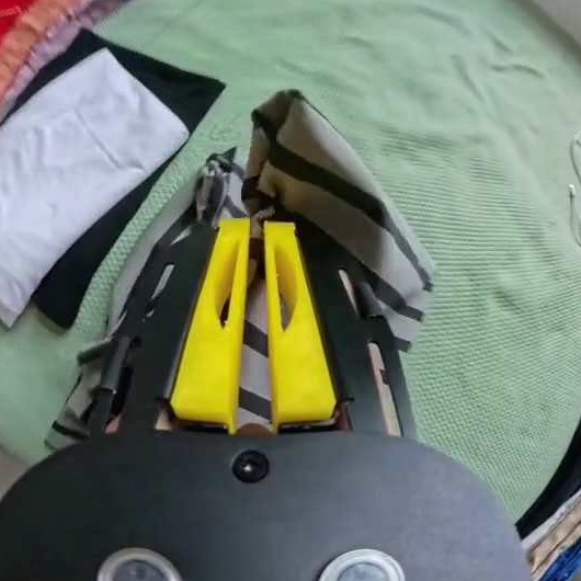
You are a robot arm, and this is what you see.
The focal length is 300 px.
[request] Seen from the camera, which is farther off, point <487, 172> or point <416, 450>?
[reply] Point <487, 172>.
[request] Along the viewing direction, how far away is point <173, 145>?
[reply] 25 centimetres.
[request] So is point <372, 150> further from the camera than 18 centimetres, would you say? (yes/no)
[reply] Yes.
